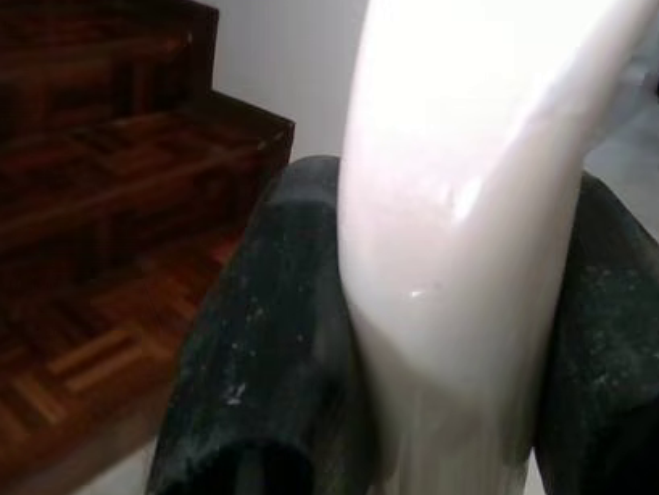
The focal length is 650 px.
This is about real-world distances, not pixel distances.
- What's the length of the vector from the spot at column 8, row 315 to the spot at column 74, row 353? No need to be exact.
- Just about 12 centimetres.
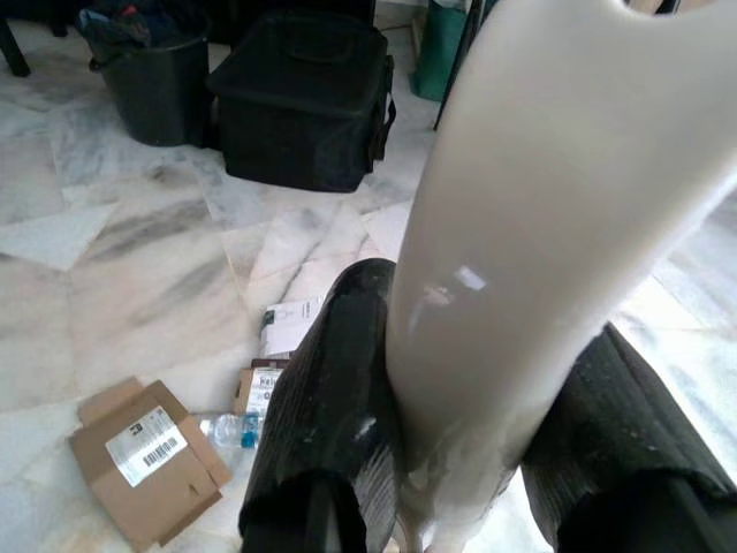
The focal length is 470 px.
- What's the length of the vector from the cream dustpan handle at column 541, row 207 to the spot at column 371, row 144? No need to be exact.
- Just about 109 centimetres.
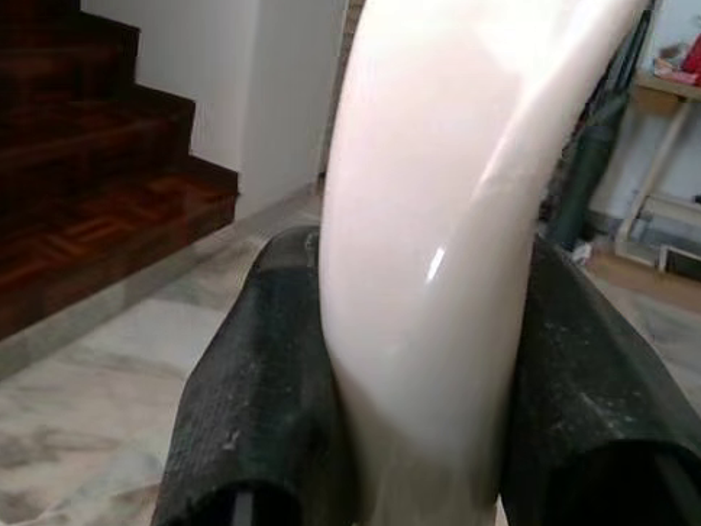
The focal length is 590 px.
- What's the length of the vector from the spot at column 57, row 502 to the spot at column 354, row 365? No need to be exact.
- Just about 108 centimetres.
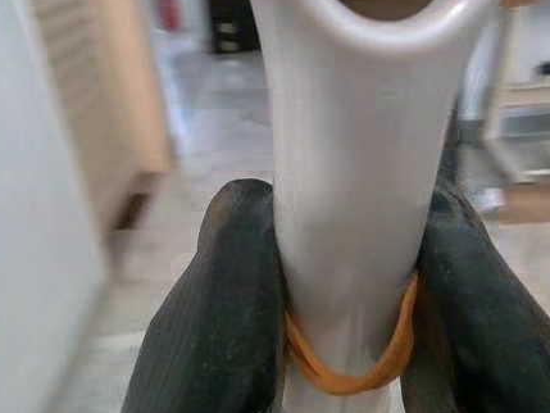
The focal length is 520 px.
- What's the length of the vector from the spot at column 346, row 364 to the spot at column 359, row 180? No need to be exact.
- Just about 3 centimetres.
